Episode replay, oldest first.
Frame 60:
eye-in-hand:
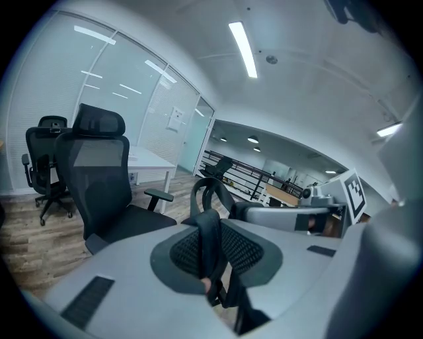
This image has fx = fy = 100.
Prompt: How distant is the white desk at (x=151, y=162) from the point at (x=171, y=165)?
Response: ~0.24 metres

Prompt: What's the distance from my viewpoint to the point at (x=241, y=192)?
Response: ~3.02 metres

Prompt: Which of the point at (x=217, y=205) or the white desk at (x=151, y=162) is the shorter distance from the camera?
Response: The white desk at (x=151, y=162)

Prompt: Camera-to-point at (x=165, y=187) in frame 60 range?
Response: ~1.20 metres

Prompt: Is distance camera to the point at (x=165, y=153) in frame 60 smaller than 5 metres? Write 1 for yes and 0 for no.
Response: 1

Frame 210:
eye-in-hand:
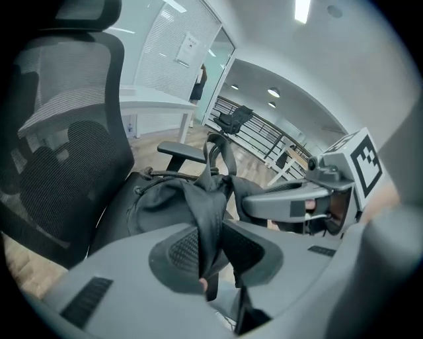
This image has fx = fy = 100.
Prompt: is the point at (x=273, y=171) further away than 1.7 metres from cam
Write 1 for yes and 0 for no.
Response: 1

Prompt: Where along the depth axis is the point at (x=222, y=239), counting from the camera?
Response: ~0.09 metres

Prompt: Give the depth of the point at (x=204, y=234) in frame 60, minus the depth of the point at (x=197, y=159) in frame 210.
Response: -0.32 metres

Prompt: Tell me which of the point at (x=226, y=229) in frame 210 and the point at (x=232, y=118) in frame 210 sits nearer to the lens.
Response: The point at (x=226, y=229) in frame 210

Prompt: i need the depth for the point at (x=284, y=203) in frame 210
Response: ~0.08 metres

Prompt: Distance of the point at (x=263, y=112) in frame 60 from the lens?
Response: ~2.49 metres

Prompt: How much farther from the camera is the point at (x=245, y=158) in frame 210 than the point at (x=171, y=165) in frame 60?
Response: 1.08 metres

